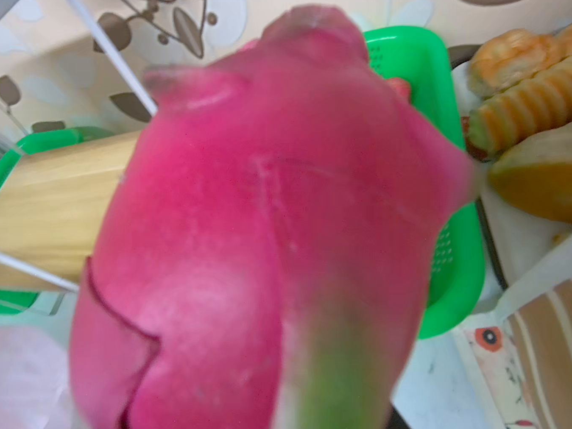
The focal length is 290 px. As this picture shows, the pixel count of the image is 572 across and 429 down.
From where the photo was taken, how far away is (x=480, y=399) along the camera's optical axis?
278 mm

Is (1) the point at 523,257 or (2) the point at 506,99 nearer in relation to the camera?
(1) the point at 523,257

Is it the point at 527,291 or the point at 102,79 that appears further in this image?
the point at 102,79

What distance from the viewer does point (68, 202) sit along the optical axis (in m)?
0.313

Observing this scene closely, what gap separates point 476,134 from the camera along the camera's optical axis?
371mm

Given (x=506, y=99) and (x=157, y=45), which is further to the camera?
(x=157, y=45)

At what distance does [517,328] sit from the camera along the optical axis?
216mm

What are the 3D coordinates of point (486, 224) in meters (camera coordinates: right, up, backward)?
(0.211, -0.010, -0.336)

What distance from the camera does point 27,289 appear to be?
0.264 metres

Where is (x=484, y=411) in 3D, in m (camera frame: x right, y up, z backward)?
(0.168, -0.160, -0.274)

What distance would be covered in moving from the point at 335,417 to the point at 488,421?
29.7cm

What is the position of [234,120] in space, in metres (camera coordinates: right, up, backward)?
(-0.012, 0.020, -0.063)

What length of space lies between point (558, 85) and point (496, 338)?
26.9cm

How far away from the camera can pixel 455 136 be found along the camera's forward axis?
0.299 m

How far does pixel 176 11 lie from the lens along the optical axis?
0.396 metres

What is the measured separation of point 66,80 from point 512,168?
69.2 centimetres

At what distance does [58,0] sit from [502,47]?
61.0 centimetres

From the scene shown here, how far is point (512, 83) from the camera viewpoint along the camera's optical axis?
1.248 feet

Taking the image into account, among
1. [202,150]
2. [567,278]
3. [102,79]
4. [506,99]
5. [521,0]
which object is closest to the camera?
[202,150]

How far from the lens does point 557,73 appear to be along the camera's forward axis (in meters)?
0.354

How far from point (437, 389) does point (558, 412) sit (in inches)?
4.74

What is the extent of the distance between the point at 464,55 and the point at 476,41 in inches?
0.91

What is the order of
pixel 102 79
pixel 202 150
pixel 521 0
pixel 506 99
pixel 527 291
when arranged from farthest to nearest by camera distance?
pixel 102 79
pixel 521 0
pixel 506 99
pixel 527 291
pixel 202 150
